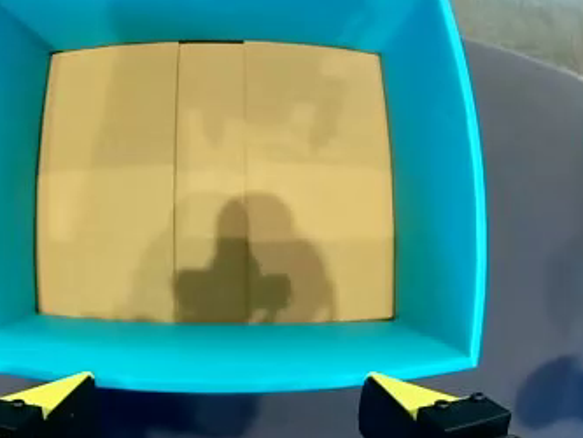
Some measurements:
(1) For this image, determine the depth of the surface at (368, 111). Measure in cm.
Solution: approx. 36.2 centimeters
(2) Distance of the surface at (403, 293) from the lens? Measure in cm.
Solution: approx. 34.0 centimeters
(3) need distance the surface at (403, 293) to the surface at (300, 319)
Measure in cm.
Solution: approx. 10.2 centimeters
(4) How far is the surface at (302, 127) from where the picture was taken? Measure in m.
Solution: approx. 0.349 meters
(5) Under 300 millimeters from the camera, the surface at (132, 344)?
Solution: yes
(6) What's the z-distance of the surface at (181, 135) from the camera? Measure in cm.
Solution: approx. 33.0 centimeters
